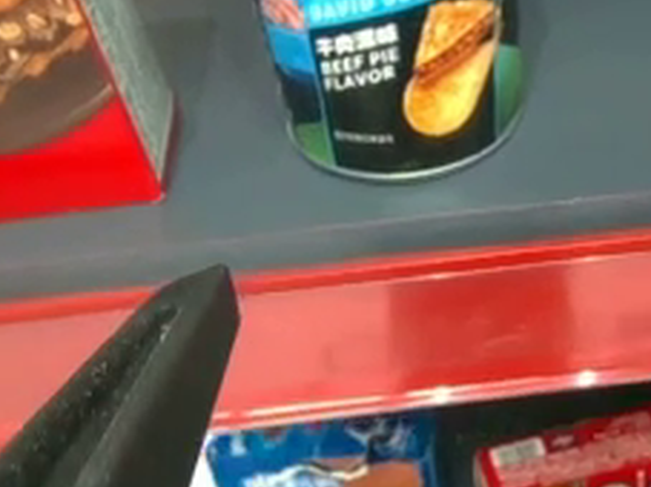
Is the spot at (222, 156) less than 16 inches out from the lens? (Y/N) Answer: Y
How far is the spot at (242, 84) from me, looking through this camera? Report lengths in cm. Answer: approximately 28.9 centimetres
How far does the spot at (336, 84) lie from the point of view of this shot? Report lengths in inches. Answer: approximately 9.3 inches
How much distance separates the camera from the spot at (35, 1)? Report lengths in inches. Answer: approximately 9.1 inches
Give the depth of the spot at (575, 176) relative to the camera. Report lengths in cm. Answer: approximately 22.7 centimetres
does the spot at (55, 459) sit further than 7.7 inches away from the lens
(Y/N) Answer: N
